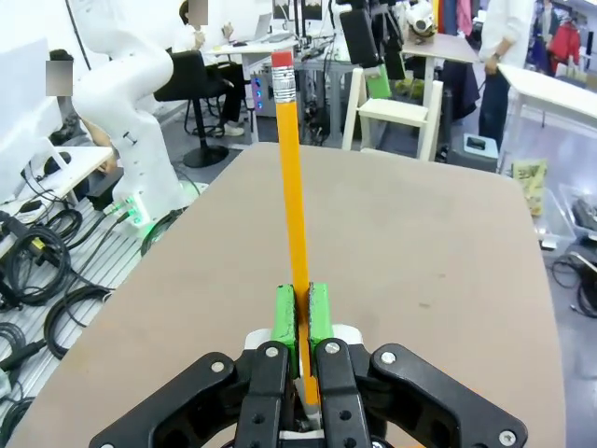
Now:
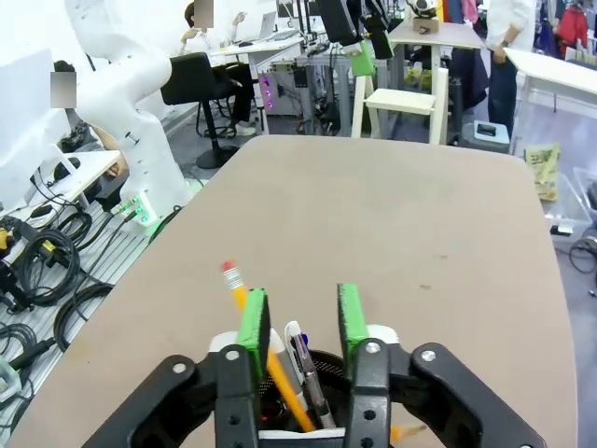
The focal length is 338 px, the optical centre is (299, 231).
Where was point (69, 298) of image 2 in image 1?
[59, 298]
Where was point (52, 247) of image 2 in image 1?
[42, 245]
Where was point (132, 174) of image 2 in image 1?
[127, 174]
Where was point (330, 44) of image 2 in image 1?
[325, 49]
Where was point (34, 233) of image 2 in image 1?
[23, 230]
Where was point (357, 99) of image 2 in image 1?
[350, 107]
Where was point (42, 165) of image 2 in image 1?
[33, 159]
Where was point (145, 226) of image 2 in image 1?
[137, 227]
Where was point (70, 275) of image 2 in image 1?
[60, 275]
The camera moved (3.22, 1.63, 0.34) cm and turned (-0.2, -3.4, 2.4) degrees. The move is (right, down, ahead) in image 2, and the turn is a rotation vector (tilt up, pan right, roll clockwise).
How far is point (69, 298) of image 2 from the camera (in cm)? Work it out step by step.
In image 1: (59, 298)
Lens distortion: too large to triangulate
Depth by eye ≈ 61.1 cm
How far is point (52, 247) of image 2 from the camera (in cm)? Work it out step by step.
In image 1: (42, 245)
Lens distortion: too large to triangulate
Depth by eye ≈ 67.8 cm
